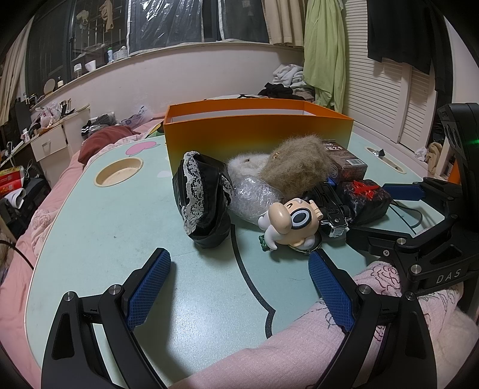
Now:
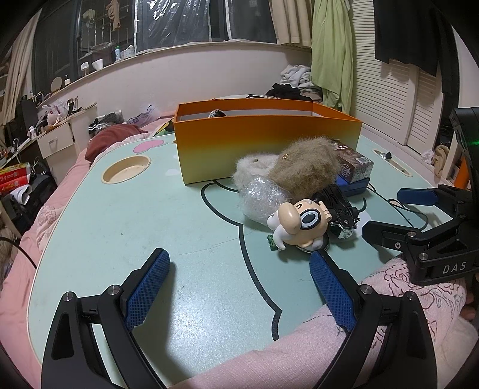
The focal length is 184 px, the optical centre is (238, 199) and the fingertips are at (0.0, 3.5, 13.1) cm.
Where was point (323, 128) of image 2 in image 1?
[315, 127]
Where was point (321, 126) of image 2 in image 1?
[313, 124]
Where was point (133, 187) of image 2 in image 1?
[126, 189]
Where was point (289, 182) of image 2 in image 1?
[279, 180]
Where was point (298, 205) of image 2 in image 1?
[289, 204]
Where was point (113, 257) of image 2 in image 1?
[107, 260]
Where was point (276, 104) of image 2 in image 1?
[268, 103]
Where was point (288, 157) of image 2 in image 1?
[279, 155]
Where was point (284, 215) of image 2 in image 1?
[274, 215]
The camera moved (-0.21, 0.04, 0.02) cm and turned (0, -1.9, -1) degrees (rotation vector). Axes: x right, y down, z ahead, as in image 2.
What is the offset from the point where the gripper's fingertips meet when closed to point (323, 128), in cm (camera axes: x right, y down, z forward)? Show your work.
Same point in image 1: (315, 127)
Lens distortion: too large to triangulate
Estimated depth ≈ 18.2 cm
Right of the camera ≈ 9.7 cm
Down from the camera ≈ -8.0 cm
From the fingertips = (right, down, depth) - fingertips = (9.7, -8.0, 18.2) - (0.0, 3.5, 13.1) = (9.7, -11.5, 5.1) cm
Between the fingers? no
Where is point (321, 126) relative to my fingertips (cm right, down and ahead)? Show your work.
Same point in image 1: (313, 124)
Lens distortion: too large to triangulate
Estimated depth ≈ 17.9 cm
Right of the camera ≈ 9.3 cm
Down from the camera ≈ -8.2 cm
From the fingertips = (right, down, depth) - fingertips = (9.3, -8.2, 17.9) - (0.0, 3.5, 13.1) = (9.3, -11.7, 4.8) cm
Between the fingers? no
